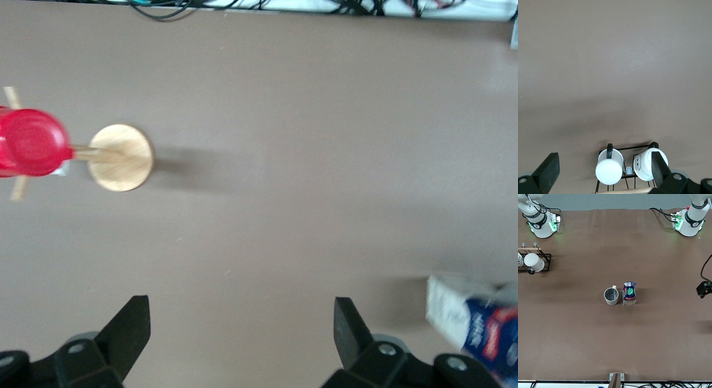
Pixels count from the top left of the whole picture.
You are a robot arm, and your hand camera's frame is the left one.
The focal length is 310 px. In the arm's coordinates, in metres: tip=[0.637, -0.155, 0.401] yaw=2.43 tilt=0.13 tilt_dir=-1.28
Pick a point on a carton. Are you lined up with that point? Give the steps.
Carton: pixel (478, 323)
Spot straight below the gripper: (280, 227)
Offset right in the picture ≈ 0.262 m
Offset up in the picture ≈ -0.112 m
Picture right, in the arm's axes = (cos(yaw), sin(yaw)) = (cos(2.43), sin(2.43)) = (-0.757, 0.653)
Picture up, in the arm's axes = (-sin(yaw), cos(yaw)) = (-0.653, -0.757)
Move = offset right × picture right + offset up × picture up = 0.262 × (-0.757, 0.653) + (-0.112) × (-0.653, -0.757) = (-0.125, 0.256) m
Goal = tip + move = (0.637, -0.155) + (-0.125, 0.256) = (0.512, 0.101) m
Length of the move = √((-0.125)² + 0.256²) = 0.285 m
Lined up (within 0.02 m)? 0.285 ≥ 0.02, so no
